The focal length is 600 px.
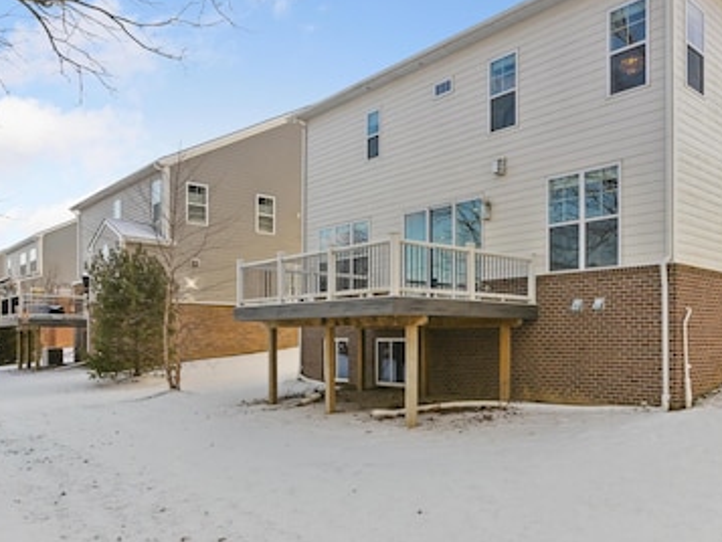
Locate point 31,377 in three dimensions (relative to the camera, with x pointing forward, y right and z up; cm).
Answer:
(2423, -1195, -403)

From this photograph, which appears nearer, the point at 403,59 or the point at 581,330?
the point at 581,330

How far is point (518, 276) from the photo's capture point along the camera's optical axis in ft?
36.8

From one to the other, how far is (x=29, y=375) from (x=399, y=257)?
68.3 ft

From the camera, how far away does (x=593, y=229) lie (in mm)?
10199

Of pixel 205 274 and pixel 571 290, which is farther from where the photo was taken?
pixel 205 274

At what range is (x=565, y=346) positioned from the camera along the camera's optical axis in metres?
10.2

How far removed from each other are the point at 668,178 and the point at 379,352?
7.81 meters

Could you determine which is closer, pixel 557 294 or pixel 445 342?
pixel 557 294

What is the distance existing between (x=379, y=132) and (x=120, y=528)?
11.2 m

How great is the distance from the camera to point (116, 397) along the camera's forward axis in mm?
16639

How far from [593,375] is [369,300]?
4.00 m

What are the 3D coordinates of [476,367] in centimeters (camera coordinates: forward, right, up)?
(1181, 232, -193)

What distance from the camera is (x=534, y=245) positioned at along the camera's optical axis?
11.1 m

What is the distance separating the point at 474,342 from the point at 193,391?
838 centimetres

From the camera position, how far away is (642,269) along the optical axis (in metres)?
9.24

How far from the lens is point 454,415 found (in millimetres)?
10446

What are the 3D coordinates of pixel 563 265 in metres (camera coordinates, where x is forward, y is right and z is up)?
(10.60, 3.68, 0.10)

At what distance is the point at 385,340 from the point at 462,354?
8.69 feet

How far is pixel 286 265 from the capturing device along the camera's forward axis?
12626 mm

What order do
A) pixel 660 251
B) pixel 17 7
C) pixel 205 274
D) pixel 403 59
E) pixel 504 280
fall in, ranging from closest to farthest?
pixel 17 7
pixel 660 251
pixel 504 280
pixel 403 59
pixel 205 274

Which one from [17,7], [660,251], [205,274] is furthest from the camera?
[205,274]

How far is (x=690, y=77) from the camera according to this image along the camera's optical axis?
975 centimetres
